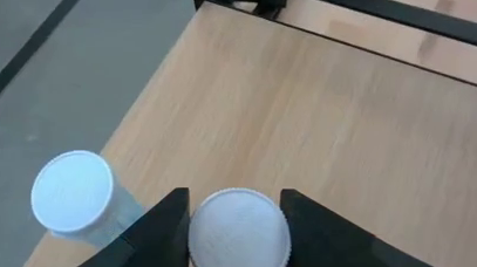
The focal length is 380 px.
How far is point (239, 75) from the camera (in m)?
0.197
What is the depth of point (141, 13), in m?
1.560
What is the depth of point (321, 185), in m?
0.167
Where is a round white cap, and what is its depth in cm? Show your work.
Pixel: (74, 183)
Opposite edges: (48, 229), (95, 153)
Apparent span = sqrt((95 - 48)**2 + (229 - 153)**2) = 89 px
True span ~ 2.6 cm
Depth = focal length * true span / apparent span = 380 * 2.6 / 89 = 11.1 cm
